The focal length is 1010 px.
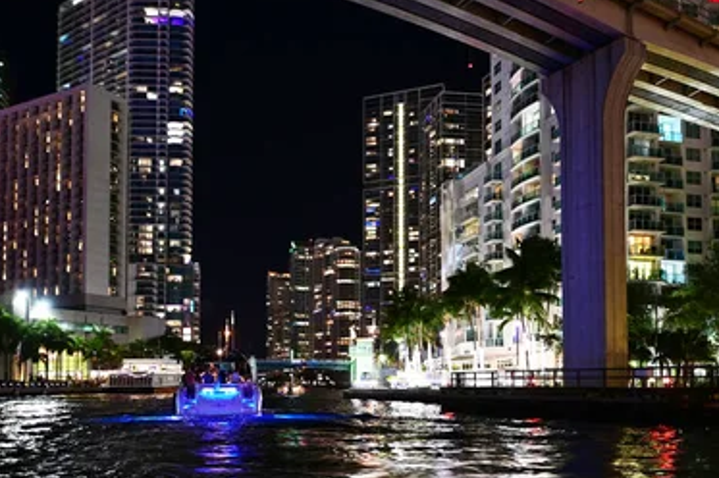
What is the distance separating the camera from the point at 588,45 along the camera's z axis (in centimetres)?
5372

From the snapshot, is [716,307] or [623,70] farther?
[716,307]

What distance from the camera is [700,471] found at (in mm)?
21483

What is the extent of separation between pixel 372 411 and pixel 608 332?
19.8 m

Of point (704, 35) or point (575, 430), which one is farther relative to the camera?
point (704, 35)

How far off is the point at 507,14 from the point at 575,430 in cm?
2200

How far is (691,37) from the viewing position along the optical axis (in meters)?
56.9

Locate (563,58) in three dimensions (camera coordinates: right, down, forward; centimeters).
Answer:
(1130, -996, 5552)

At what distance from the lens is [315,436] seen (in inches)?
1404

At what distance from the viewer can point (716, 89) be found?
201 feet

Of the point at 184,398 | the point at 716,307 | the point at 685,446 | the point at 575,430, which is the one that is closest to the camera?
the point at 685,446

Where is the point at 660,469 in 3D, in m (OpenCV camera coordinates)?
(6.67, 5.11, 22.02)

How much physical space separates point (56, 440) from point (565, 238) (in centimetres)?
3071

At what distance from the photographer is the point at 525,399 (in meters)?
54.2

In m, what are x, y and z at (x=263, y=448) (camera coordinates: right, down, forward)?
(-2.84, 6.18, 29.62)

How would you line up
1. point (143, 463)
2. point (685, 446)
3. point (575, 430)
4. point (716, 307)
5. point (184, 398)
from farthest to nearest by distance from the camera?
point (716, 307) → point (184, 398) → point (575, 430) → point (685, 446) → point (143, 463)

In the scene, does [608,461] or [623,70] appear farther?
[623,70]

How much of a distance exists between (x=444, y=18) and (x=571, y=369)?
1921cm

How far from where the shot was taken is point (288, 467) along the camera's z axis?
23.3 meters

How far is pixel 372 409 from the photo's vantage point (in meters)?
70.7

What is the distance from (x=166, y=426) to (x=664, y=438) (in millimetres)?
20505

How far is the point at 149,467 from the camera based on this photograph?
23.1m

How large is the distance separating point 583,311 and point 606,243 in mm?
3920
